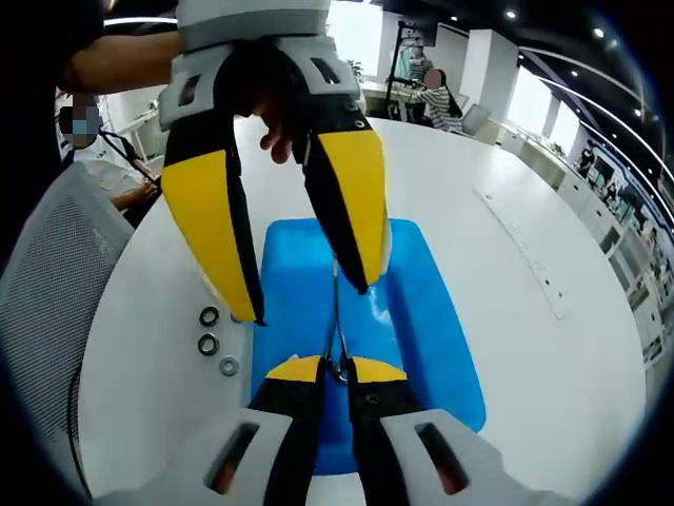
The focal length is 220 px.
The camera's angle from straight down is 43°.
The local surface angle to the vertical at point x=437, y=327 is 9°.
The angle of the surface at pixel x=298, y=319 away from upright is 90°.
